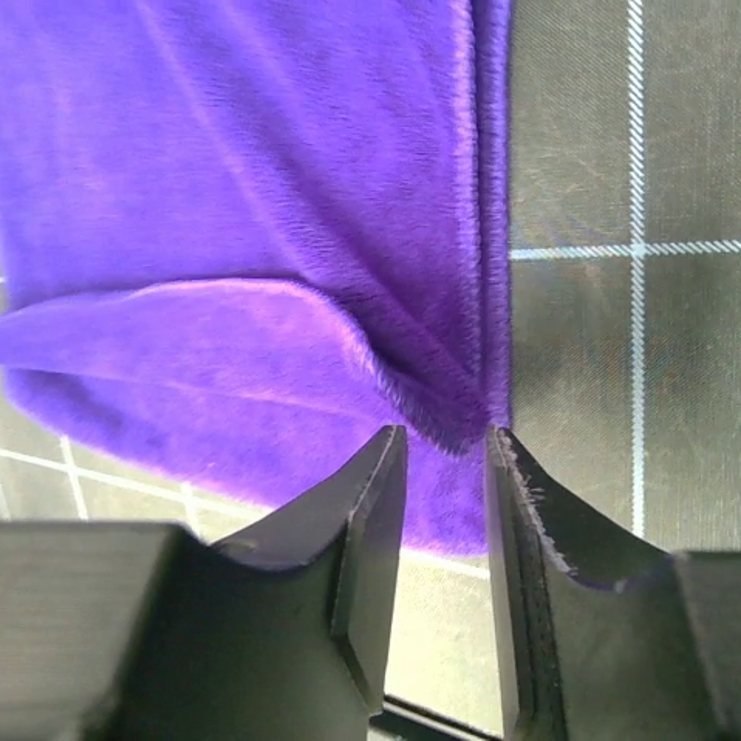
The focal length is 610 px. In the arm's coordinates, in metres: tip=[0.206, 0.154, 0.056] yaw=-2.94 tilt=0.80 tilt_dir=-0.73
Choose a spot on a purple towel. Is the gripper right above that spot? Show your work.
Purple towel: at (246, 192)
Spot straight below the gripper: (517, 398)
Gap right in the picture ≈ -0.093 m
Gap up in the picture ≈ 0.061 m
Picture right, in the arm's axes = (cos(yaw), sin(yaw)) = (cos(-2.94), sin(-2.94)) = (-0.980, -0.200)
Picture up, in the arm's axes = (-sin(yaw), cos(yaw)) = (0.200, -0.980)
Move = gap right · picture right + gap up · picture up = -0.093 · (-0.980, -0.200) + 0.061 · (0.200, -0.980) = (0.103, -0.041) m
Target = tip + move = (0.206, 0.154) + (0.103, -0.041) = (0.309, 0.113) m
Length of the move = √(0.103² + (-0.041)²) = 0.111 m
Lined up (within 0.02 m)? 0.111 ≥ 0.02, so no
